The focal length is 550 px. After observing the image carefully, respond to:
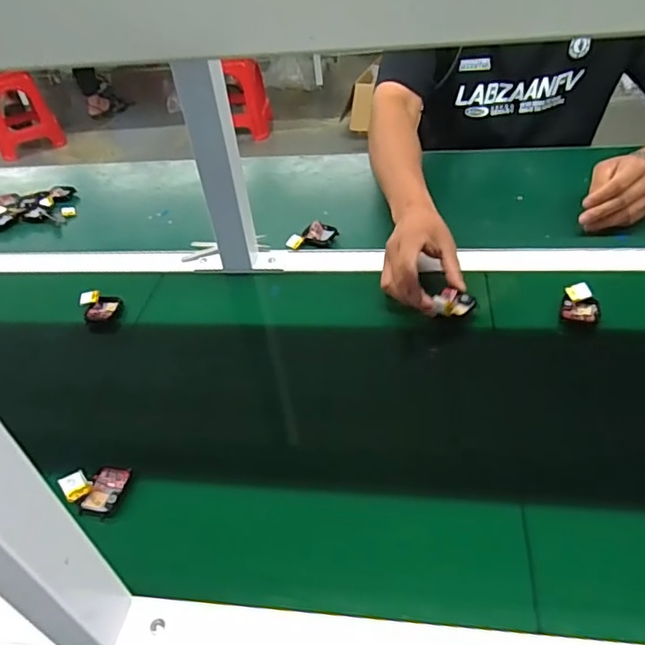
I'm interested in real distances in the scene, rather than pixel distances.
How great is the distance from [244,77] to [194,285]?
224.8cm

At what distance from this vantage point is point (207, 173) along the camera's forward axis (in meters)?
0.613

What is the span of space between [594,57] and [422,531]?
79.7cm

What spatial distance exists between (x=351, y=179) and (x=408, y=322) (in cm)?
32.1

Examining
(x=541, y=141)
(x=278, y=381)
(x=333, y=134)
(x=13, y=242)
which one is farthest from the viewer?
(x=333, y=134)

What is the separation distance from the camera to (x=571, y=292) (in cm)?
58.8

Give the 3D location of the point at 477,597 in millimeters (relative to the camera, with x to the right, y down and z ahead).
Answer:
(126, 224, 446)

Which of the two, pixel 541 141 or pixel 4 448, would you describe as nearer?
pixel 4 448

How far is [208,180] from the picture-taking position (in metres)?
0.618

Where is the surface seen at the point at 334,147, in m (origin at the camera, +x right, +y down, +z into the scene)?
(0.058, -0.845, 2.640)

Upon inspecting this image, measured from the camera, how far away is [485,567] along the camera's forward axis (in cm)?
45.3

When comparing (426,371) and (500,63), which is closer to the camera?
(426,371)

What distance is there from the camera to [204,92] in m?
0.555

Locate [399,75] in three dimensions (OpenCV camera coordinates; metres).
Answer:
(0.122, -0.394, 0.871)

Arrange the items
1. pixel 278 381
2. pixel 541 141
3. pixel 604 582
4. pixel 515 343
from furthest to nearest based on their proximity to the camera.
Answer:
pixel 541 141
pixel 278 381
pixel 515 343
pixel 604 582

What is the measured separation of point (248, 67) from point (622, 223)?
2.311 meters

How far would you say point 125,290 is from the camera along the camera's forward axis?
0.685m

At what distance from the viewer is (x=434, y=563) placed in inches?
18.48

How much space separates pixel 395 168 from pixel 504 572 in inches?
18.82

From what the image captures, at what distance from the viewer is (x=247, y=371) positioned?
30.23 inches

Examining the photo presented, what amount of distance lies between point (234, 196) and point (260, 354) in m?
0.234

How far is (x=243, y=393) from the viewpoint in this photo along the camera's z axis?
2.519 ft
